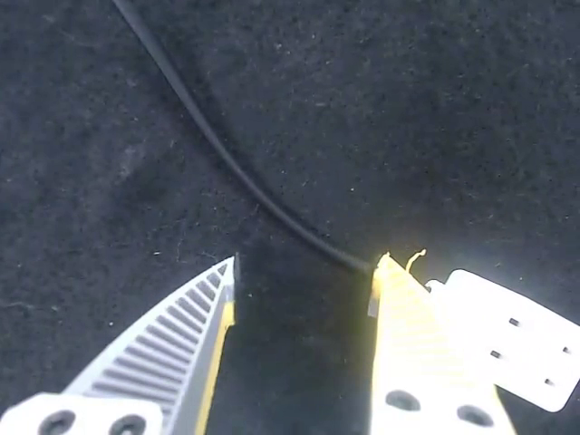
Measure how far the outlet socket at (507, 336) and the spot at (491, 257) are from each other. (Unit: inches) 1
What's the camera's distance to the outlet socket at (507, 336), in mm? 135
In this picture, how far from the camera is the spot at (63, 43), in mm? 124
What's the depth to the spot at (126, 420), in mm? 68
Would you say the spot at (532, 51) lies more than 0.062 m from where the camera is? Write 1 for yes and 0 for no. 1
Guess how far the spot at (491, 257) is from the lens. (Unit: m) 0.15
